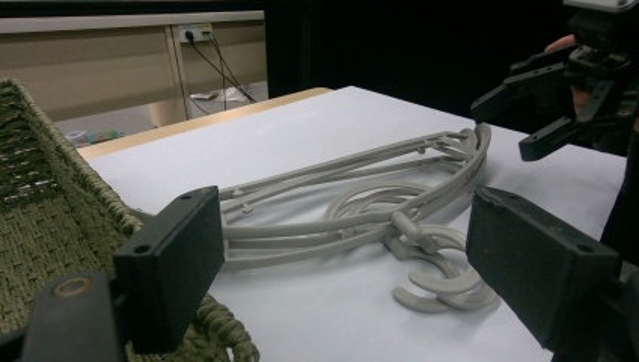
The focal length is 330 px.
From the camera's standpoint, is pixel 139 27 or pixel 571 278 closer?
pixel 571 278

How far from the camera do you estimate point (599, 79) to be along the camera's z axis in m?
0.277

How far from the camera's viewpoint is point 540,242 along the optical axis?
0.073 meters

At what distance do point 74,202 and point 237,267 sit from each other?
138 millimetres

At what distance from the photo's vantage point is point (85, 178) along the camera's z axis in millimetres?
163

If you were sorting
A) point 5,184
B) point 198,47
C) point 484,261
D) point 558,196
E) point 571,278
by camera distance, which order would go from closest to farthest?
point 571,278 < point 484,261 < point 5,184 < point 558,196 < point 198,47

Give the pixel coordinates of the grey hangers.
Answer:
(362,204)

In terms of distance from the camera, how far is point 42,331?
0.050 meters

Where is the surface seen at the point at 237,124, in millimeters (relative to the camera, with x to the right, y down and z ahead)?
(-134, -92, 532)

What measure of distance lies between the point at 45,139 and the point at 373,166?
33.0 cm

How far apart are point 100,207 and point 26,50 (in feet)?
5.049

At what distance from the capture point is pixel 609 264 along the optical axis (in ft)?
0.207

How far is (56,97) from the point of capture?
52.74 inches

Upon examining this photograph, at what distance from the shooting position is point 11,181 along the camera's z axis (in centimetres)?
32.2

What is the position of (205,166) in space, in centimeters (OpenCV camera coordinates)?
(-14.5, -1.8, 41.4)

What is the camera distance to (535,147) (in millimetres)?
267

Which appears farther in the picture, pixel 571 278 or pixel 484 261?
pixel 484 261

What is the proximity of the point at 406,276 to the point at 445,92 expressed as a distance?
953 mm
